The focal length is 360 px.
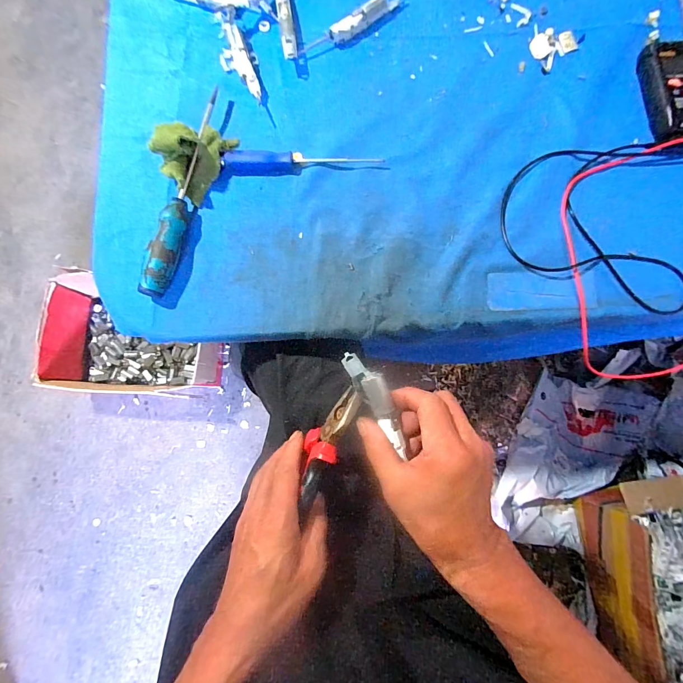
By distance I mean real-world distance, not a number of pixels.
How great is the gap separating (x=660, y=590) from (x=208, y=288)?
943 mm

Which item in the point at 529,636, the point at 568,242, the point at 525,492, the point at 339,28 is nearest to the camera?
the point at 529,636

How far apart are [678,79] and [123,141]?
621 mm

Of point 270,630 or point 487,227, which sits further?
point 487,227

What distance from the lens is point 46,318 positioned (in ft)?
2.830

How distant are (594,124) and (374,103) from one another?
252mm

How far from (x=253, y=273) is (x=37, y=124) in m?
1.306

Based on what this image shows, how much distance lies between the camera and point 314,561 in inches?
11.32

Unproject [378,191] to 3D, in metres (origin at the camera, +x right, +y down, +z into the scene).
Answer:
(0.042, -0.168, 0.404)

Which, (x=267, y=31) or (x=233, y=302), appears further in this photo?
(x=267, y=31)

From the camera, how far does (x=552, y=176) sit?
403 millimetres

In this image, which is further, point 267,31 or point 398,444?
point 267,31

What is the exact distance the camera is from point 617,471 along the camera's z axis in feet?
2.843

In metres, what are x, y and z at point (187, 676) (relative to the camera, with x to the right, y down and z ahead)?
(-0.113, 0.245, 0.264)

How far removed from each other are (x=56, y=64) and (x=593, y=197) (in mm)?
1665

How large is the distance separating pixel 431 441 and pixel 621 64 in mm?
510

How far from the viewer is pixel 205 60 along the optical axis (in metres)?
0.441

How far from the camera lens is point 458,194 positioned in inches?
15.86

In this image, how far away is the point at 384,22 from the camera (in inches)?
17.57

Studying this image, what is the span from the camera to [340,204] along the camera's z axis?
1.325 feet

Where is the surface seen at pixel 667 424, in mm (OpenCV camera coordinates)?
(750, 190, 832)

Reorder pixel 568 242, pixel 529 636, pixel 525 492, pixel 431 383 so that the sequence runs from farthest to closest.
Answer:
pixel 431 383
pixel 525 492
pixel 568 242
pixel 529 636

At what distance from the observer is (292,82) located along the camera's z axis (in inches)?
17.08
